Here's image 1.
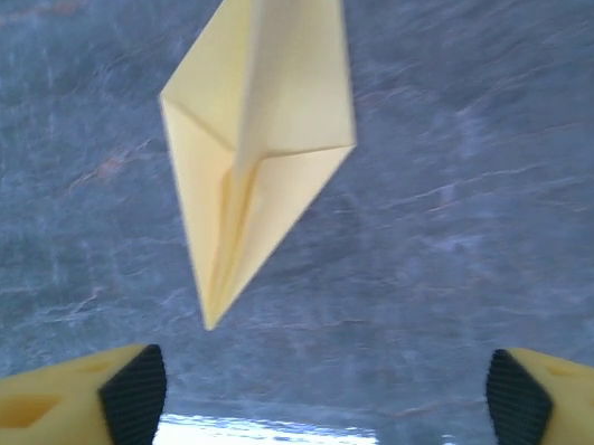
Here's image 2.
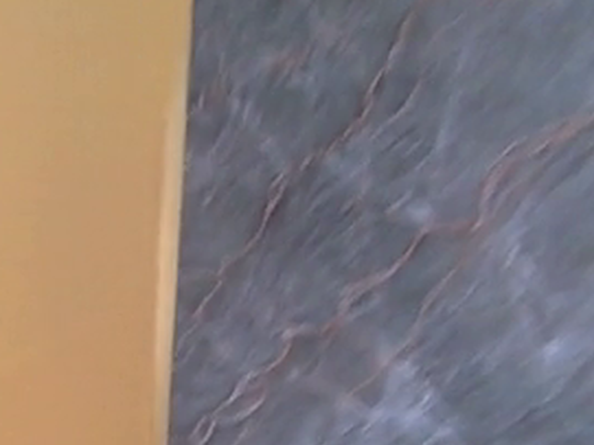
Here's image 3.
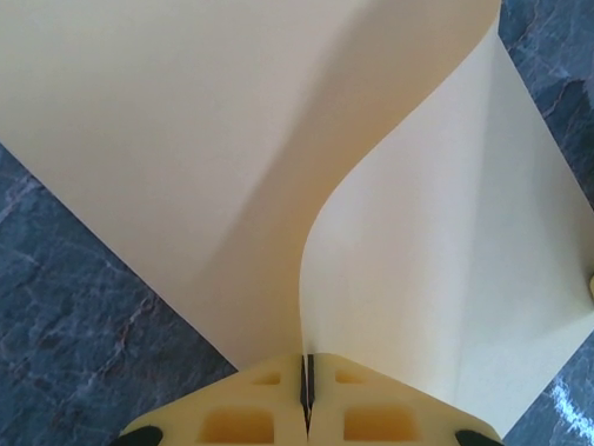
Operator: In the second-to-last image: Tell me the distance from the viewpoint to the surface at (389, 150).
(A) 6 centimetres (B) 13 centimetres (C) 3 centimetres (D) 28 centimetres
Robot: B
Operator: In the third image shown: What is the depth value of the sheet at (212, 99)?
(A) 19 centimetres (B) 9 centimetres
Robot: B
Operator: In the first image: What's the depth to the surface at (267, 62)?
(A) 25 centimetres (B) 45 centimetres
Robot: A
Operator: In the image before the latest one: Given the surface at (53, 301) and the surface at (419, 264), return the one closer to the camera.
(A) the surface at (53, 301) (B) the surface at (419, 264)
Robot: A
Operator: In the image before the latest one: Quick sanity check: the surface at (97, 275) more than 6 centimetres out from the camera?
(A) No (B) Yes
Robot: B
